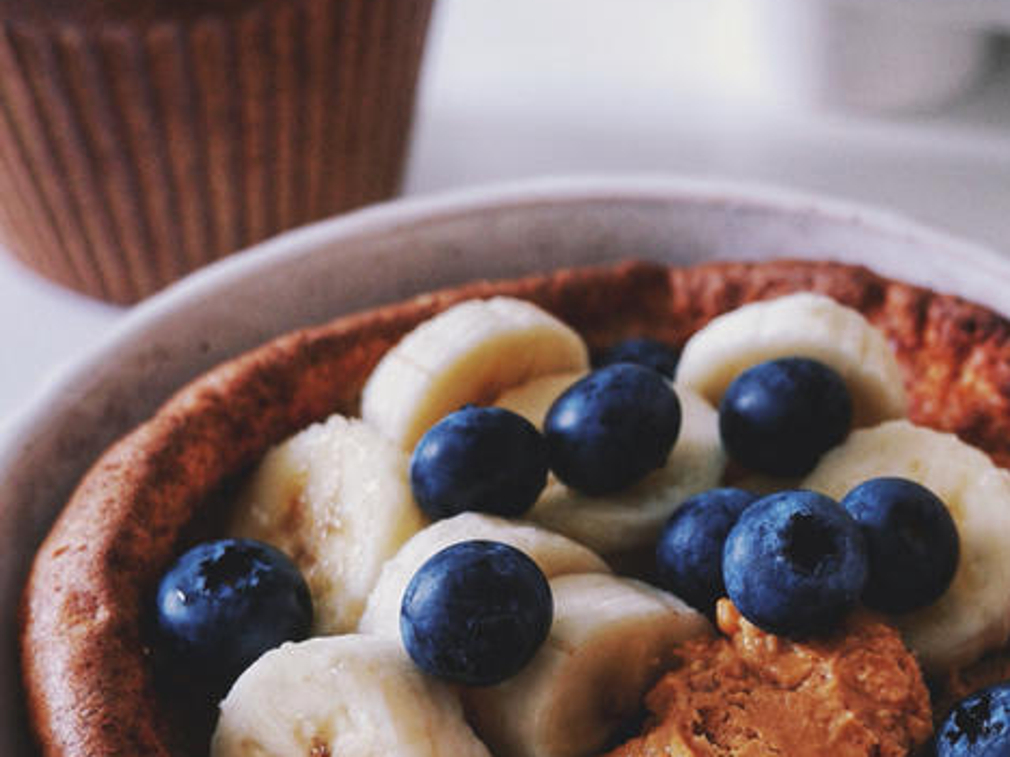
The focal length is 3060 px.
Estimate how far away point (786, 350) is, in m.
0.395
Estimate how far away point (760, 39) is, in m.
0.557
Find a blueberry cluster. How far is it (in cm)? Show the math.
Pixel: (810, 553)
Edge pixels: (657, 559), (957, 546)
Apparent span = √((957 − 657)² + (559 − 546)²) = 300 px
Real span ≈ 3.6 cm
Depth = focal length × real span / apparent span = 3060 × 3.6 / 300 = 36.7 cm
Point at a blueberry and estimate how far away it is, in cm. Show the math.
Pixel: (231, 607)
Edge pixels: (162, 641), (301, 572)
Apparent span = √((301 − 162)² + (641 − 572)²) = 155 px
Real span ≈ 1.9 cm
Depth = focal length × real span / apparent span = 3060 × 1.9 / 155 = 37.5 cm
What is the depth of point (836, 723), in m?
0.353
